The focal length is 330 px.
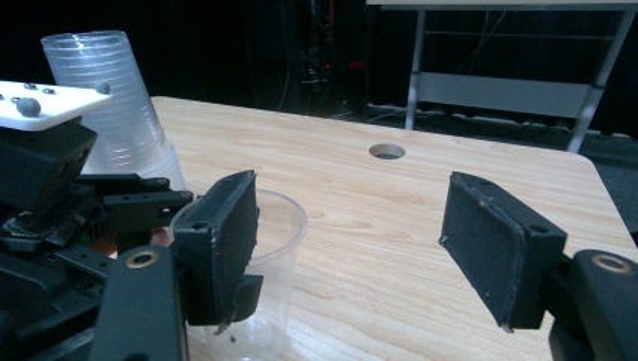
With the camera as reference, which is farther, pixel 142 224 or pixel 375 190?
pixel 375 190

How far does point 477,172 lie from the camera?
16.00 inches

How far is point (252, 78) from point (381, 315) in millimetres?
1579

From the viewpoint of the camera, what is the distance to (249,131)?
54.2 cm

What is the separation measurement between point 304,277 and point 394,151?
0.27 m

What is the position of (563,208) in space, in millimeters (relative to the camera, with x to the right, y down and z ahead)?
(255, 30, 338)

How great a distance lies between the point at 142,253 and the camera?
0.07 metres

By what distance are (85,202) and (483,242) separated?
0.18 m

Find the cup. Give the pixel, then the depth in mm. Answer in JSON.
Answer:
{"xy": [282, 226], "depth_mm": 216}

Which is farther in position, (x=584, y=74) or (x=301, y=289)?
(x=584, y=74)

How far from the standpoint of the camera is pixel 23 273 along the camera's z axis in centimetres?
12.2

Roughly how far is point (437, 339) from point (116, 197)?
222 millimetres

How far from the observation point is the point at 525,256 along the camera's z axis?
6.4cm

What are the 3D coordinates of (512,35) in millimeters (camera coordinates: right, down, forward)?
(975, -727, 1632)

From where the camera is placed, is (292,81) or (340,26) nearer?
(292,81)

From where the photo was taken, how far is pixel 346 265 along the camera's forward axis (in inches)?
11.12

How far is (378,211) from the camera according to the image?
34.6 cm

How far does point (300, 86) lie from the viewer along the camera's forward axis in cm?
167.6
